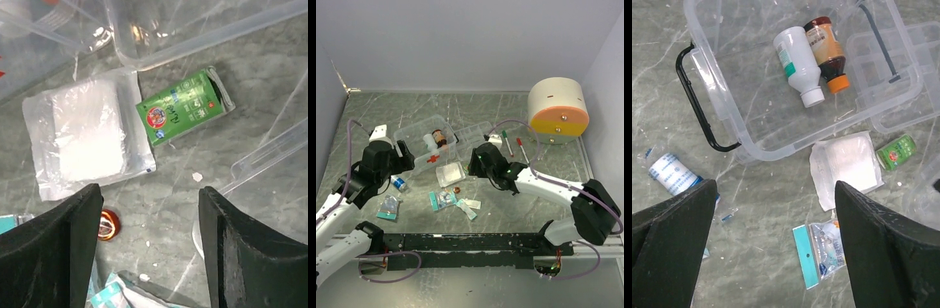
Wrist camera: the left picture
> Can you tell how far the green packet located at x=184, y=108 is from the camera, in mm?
216 mm
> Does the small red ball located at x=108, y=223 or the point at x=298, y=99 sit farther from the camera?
the small red ball located at x=108, y=223
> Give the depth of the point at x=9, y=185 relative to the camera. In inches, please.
12.0 in
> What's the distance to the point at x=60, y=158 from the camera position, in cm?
26.9 cm
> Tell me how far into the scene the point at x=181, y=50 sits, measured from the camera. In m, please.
0.237 m
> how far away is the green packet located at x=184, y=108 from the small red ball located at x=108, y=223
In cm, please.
11.4 cm
